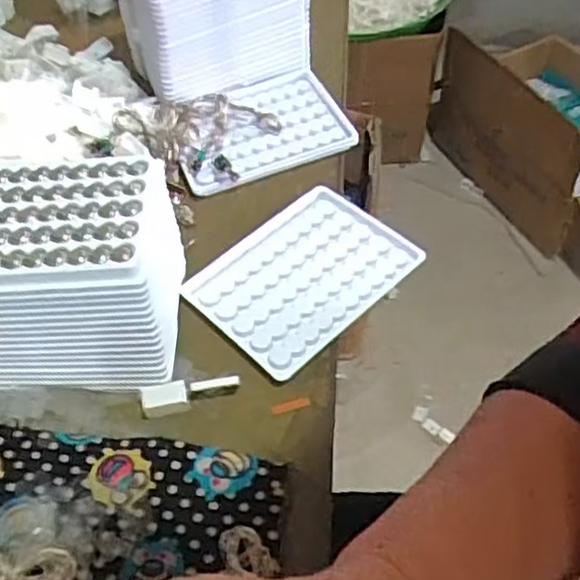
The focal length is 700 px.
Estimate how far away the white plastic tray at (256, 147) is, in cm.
54.0
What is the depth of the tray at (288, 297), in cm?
45.1
